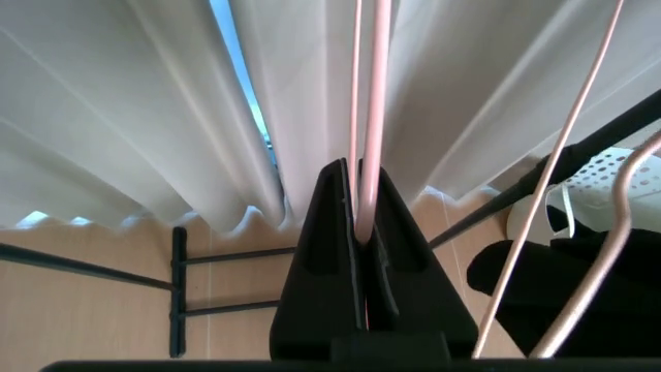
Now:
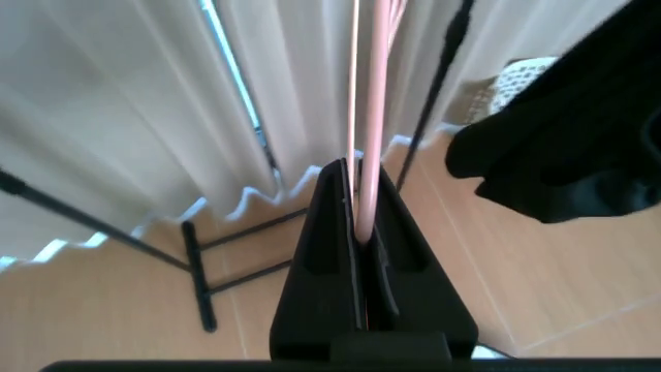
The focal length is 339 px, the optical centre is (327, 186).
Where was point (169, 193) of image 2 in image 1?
[164, 202]
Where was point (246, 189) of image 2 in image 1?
[250, 208]
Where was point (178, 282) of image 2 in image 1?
[154, 294]
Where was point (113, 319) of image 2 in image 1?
[78, 317]
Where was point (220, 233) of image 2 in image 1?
[213, 249]
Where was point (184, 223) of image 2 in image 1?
[176, 229]
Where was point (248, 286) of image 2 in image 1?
[227, 317]
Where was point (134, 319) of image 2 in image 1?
[100, 323]
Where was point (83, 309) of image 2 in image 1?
[50, 298]
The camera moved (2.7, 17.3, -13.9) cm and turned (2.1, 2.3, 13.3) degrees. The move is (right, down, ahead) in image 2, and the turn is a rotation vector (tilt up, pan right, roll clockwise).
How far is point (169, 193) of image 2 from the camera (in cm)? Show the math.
Match in image 1: (164, 202)
Lens distortion: small
Corrected for the turn = (164, 202) rotated by (-2.1, -2.3, -13.3) degrees = (156, 254)
Parallax in y = 254 - 193 = 61 px
Pixels from centre = 254 - 186 = 68 px
Depth = (focal length * move down - pixels from centre * move ahead) / parallax = (339 * 17.3 - 68 * (-13.9)) / 61 = (5864.7 - (-945.2)) / 61 = 6809.9 / 61 = 111.6 cm
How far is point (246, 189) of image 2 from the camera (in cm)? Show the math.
Match in image 1: (250, 208)
Lens distortion: small
Corrected for the turn = (250, 208) rotated by (-2.1, -2.3, -13.3) degrees = (244, 240)
Parallax in y = 240 - 189 = 51 px
Pixels from centre = 240 - 186 = 54 px
Depth = (focal length * move down - pixels from centre * move ahead) / parallax = (339 * 17.3 - 54 * (-13.9)) / 51 = (5864.7 - (-750.6)) / 51 = 6615.3 / 51 = 129.7 cm
